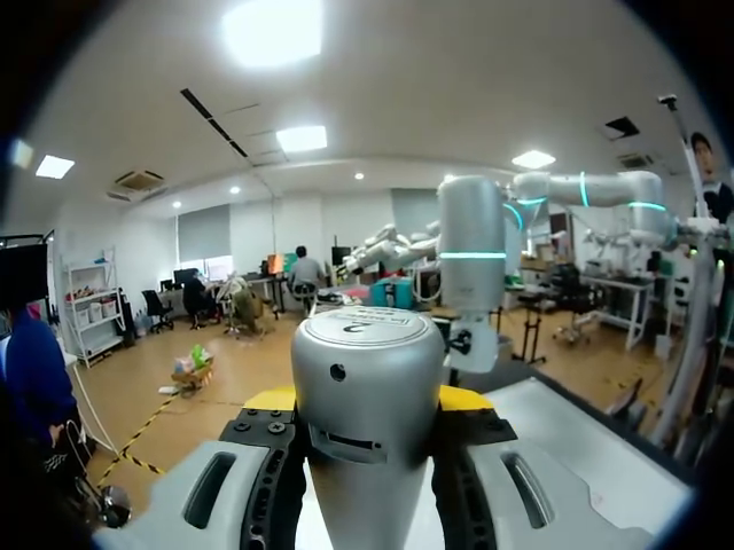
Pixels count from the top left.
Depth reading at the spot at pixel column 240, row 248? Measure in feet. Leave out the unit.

14.7

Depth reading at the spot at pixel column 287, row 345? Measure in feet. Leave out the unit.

9.7

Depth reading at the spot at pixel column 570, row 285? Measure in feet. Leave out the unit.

7.7

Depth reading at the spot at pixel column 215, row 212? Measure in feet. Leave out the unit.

14.1

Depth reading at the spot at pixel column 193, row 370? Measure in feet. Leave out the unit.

5.6

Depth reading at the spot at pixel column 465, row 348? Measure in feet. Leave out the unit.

1.0

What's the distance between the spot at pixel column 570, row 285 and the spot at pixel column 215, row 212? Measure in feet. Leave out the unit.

21.2

